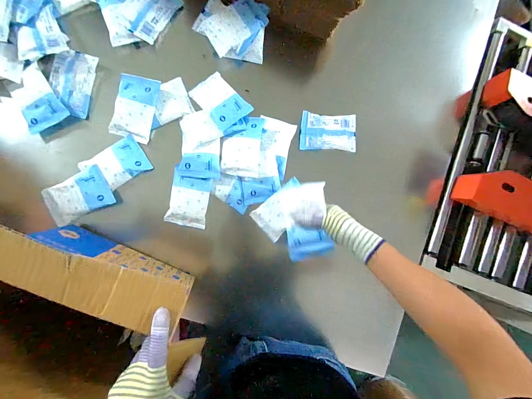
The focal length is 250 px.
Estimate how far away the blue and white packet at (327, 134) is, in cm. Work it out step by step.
Edges: (299, 131), (356, 131)
Physical span ≈ 13.1 cm
Apparent span = 356 − 299 = 57 px
Depth = focal length × physical span / apparent span = 250 × 13.1 / 57 = 57.5 cm
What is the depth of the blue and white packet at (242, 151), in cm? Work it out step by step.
Edges: (249, 117), (242, 176)
Physical span ≈ 12.8 cm
Apparent span = √((249 − 242)² + (176 − 117)²) = 59 px
Depth = focal length × physical span / apparent span = 250 × 12.8 / 59 = 54.2 cm
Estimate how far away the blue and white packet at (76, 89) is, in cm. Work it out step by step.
Edges: (84, 53), (72, 116)
Physical span ≈ 13.1 cm
Apparent span = √((84 − 72)² + (116 − 53)²) = 64 px
Depth = focal length × physical span / apparent span = 250 × 13.1 / 64 = 51.2 cm
